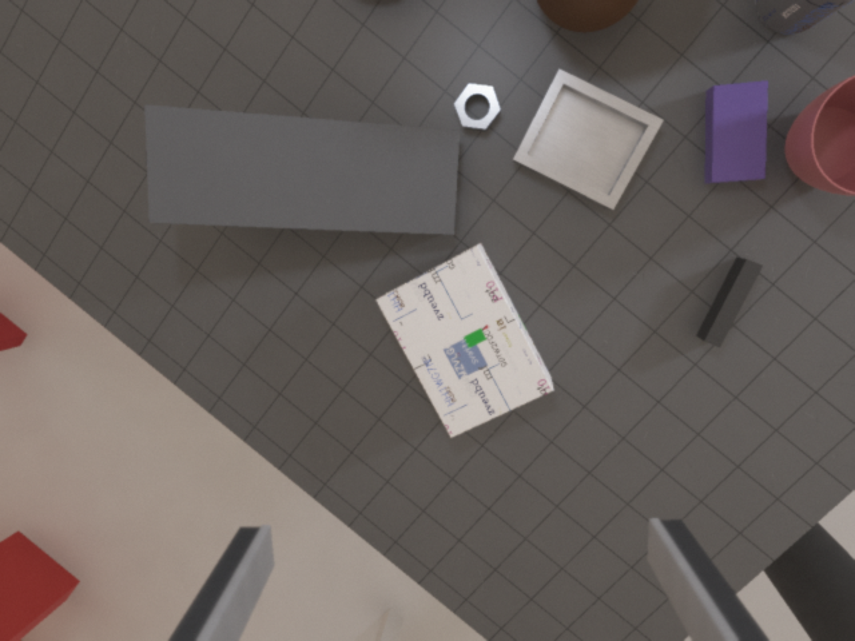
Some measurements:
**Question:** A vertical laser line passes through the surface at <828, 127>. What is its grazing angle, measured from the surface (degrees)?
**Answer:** 90

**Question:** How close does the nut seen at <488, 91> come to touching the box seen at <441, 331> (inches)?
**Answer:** 3.6

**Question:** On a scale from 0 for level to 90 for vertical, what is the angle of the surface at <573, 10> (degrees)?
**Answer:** 87

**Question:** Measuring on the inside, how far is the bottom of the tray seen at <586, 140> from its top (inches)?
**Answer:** 0.5

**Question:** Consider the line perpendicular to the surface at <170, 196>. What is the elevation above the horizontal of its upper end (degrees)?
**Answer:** 69

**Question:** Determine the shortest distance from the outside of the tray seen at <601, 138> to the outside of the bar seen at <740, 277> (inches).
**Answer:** 4.2

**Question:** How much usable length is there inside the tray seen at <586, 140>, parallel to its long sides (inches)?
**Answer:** 2.9

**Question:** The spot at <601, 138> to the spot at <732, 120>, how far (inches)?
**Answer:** 3.7

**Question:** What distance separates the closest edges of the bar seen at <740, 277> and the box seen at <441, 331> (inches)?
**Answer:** 4.9

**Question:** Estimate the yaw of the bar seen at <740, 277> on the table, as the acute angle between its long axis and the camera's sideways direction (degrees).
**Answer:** 68

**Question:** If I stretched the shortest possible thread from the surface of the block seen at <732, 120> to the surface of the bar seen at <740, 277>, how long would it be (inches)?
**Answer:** 2.4

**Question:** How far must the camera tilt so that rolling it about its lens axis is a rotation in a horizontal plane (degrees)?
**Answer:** 13

